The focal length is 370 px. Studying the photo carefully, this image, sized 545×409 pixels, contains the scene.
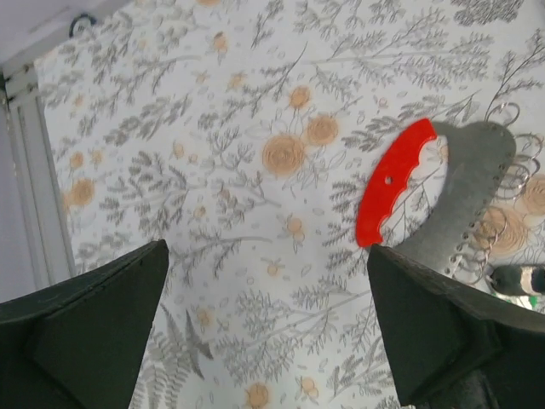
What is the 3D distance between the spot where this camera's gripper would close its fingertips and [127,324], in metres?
0.058

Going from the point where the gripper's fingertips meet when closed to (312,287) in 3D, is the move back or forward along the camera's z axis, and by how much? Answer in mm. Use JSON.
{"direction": "forward", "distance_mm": 159}

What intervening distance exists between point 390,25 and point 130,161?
28.1cm

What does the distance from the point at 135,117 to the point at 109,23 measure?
126mm

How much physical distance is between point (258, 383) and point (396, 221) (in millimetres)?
178

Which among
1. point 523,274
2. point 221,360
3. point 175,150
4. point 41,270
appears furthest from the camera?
point 41,270

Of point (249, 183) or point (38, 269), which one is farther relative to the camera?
point (38, 269)

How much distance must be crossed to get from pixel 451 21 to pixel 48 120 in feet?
1.407

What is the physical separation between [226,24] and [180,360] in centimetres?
33.0

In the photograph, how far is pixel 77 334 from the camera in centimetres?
8.4

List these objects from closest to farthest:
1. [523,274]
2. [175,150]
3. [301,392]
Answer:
[523,274], [301,392], [175,150]

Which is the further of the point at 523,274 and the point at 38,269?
the point at 38,269

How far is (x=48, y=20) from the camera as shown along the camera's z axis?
0.438 metres

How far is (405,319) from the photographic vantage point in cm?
10.9

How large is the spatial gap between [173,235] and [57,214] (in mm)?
160

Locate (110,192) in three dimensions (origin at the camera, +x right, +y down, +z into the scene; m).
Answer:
(-0.169, -0.012, 0.379)

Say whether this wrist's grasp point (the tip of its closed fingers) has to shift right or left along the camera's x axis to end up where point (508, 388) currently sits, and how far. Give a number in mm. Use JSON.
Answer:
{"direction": "right", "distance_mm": 44}

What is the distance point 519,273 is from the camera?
265mm

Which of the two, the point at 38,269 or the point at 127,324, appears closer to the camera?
the point at 127,324

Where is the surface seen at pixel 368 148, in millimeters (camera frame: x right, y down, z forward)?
(81, -47, 313)

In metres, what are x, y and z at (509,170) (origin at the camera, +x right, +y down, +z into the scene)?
(0.182, -0.026, 0.280)

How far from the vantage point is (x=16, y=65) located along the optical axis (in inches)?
18.32

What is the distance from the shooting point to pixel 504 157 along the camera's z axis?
11.04 inches

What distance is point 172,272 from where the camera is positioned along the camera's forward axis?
34.6cm

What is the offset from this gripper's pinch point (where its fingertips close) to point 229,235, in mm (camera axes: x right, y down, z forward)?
(-36, 8, 186)

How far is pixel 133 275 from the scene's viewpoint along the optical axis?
118mm

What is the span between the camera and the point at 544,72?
28.5 cm
